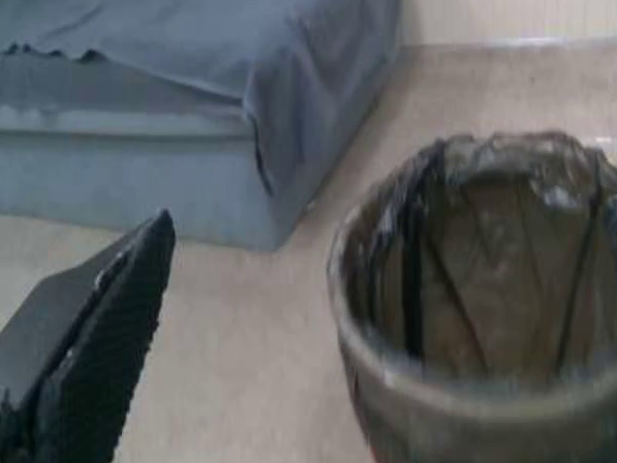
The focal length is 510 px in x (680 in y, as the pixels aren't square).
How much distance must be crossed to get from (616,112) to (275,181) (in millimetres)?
702

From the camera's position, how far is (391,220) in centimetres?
45.4

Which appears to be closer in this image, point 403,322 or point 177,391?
point 403,322

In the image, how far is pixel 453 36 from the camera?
136.2cm

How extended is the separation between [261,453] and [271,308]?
213 millimetres

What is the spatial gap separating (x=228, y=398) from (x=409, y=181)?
1.118 feet

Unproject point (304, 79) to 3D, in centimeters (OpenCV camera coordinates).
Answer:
(-0.6, -17.7, 78.8)

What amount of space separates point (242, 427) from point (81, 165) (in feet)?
1.92

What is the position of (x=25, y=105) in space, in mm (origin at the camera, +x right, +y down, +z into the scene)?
(-520, -174, 966)

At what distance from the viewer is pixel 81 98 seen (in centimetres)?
89.7

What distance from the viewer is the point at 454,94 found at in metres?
1.16

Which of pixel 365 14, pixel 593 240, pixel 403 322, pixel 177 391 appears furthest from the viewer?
pixel 365 14

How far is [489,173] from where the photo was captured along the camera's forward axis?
455 mm

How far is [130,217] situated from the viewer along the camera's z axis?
102.5 cm

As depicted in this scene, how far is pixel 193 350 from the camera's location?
2.432 ft

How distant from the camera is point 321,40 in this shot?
0.86 m

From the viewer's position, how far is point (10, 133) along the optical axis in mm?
1049

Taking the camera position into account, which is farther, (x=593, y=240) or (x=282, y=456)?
(x=282, y=456)

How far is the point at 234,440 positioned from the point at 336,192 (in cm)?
44.8

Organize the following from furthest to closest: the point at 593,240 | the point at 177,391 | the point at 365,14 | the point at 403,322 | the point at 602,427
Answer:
the point at 365,14 > the point at 177,391 > the point at 403,322 > the point at 593,240 > the point at 602,427

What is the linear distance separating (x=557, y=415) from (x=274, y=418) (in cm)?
40.3

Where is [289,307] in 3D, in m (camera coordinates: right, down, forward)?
(-0.027, 0.085, 0.776)

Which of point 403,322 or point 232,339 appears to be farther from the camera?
point 232,339
